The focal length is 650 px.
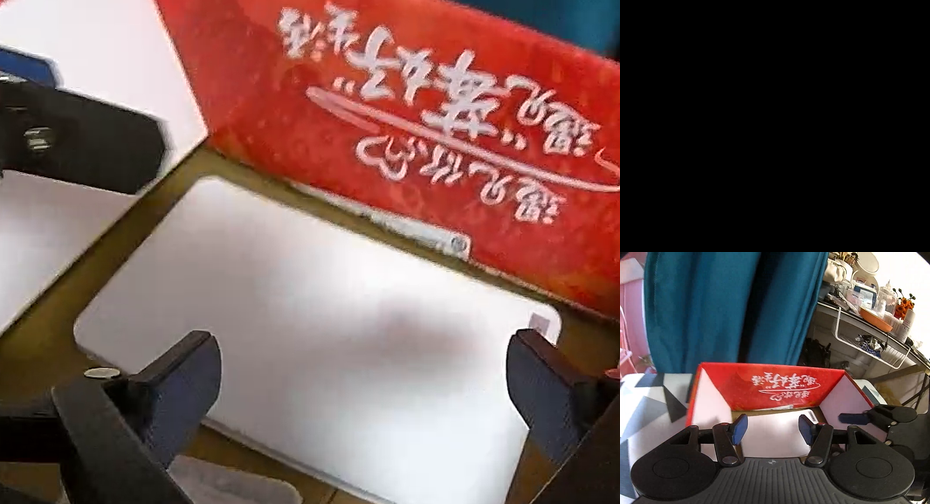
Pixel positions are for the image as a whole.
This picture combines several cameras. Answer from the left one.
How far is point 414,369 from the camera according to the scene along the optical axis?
0.802 ft

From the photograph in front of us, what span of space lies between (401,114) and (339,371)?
0.102 m

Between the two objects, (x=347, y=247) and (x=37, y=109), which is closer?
(x=37, y=109)

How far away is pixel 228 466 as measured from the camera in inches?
8.78

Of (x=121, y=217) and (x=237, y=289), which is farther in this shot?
(x=121, y=217)

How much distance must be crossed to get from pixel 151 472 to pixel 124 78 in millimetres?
240

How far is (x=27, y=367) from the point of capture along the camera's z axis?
0.806 ft

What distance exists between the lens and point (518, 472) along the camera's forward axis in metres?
0.224

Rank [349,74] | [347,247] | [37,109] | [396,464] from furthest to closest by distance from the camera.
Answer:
[347,247] > [349,74] > [396,464] > [37,109]

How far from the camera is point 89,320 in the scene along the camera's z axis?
0.845 ft

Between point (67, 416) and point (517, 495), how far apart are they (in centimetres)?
18.5

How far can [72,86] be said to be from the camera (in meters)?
0.257

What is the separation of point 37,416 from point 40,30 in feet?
0.671

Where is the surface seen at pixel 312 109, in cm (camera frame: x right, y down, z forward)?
(0.1, -6.0, 27.4)

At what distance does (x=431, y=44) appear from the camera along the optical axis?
0.741 ft

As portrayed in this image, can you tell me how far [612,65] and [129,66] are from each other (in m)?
0.203

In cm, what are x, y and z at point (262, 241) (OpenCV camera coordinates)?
(-2.1, -0.4, 28.2)

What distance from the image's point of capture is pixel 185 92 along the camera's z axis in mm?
307

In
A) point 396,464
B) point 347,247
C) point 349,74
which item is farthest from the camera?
point 347,247

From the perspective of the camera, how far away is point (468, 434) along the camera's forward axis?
8.99 inches

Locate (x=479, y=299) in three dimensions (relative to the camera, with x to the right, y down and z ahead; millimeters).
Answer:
(69, 20, 263)

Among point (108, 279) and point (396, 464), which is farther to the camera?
point (108, 279)

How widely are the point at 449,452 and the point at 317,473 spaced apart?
0.048 meters
